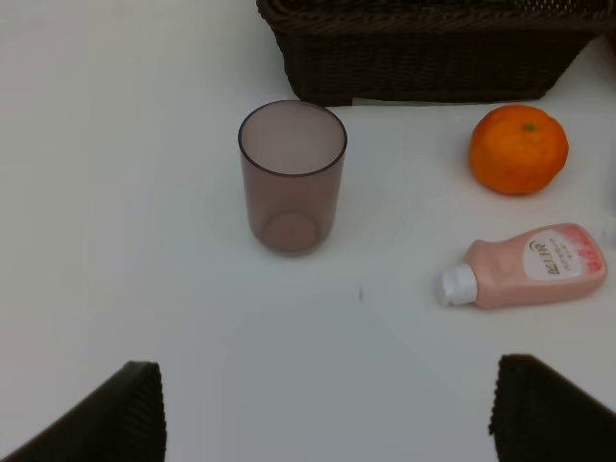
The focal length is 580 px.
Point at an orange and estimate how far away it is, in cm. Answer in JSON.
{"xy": [519, 148], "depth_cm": 45.3}
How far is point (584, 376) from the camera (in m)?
0.389
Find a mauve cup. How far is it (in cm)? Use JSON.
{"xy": [291, 177], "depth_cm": 35.7}
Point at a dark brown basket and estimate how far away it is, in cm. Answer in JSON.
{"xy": [433, 67], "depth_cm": 50.2}
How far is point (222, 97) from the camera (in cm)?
54.4
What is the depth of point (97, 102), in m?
0.537
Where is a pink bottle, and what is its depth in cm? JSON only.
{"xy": [529, 269], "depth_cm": 40.3}
